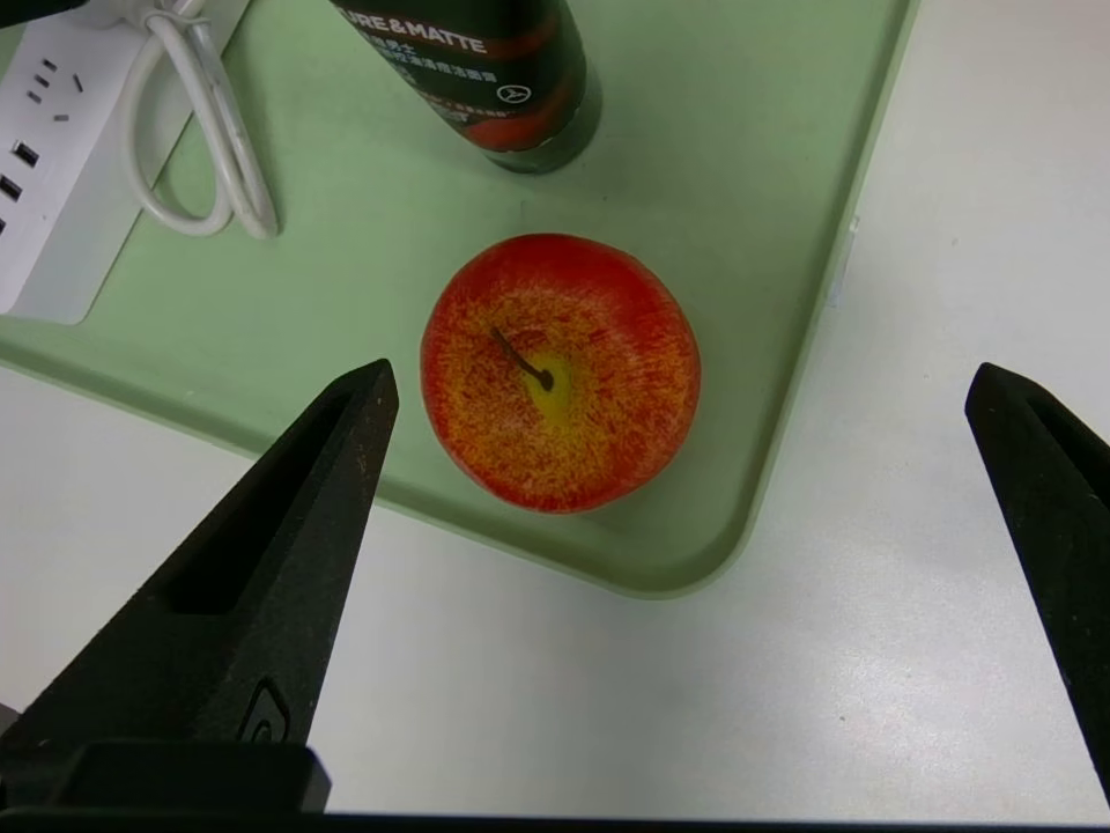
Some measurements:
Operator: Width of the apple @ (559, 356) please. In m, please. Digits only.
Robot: 0.074
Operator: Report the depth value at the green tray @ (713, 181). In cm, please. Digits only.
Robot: 25.0
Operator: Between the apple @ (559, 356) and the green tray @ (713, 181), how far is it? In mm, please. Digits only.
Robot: 97
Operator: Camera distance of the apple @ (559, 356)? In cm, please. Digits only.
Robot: 19.4
